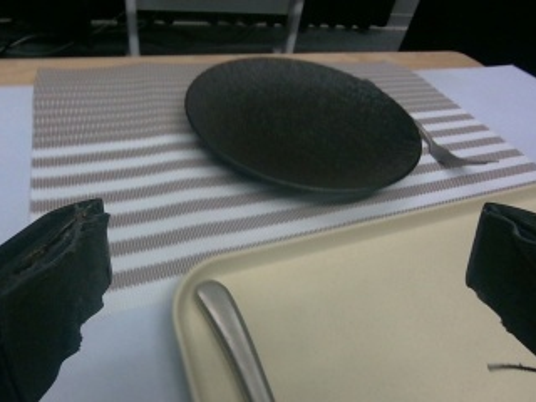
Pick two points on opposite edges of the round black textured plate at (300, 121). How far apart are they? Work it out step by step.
True span ≈ 20.2 cm
Opposite edges: (186, 95), (418, 153)
Span in pixels = √((418 − 186)² + (153 − 95)²) = 239 px
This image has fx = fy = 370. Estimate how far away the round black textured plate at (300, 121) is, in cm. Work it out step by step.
Distance = focal length × true span / span in pixels = 370 × 20.2 / 239 = 31.3 cm
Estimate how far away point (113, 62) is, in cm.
41.8
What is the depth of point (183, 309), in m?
0.188
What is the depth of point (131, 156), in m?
0.281
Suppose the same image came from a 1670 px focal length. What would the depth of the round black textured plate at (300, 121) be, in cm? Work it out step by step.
Distance = focal length × true span / span in pixels = 1670 × 20.2 / 239 = 141.1 cm
